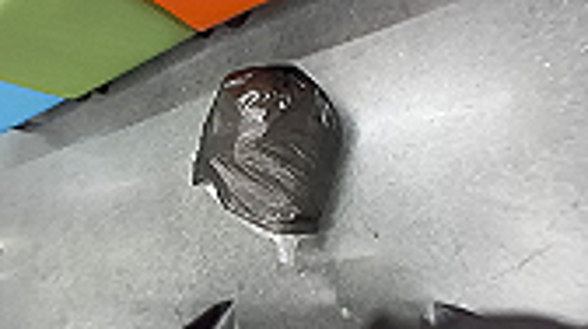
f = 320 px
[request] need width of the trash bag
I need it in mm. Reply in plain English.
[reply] Close to 272mm.
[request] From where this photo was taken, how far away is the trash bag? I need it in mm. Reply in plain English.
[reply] Estimated at 584mm.
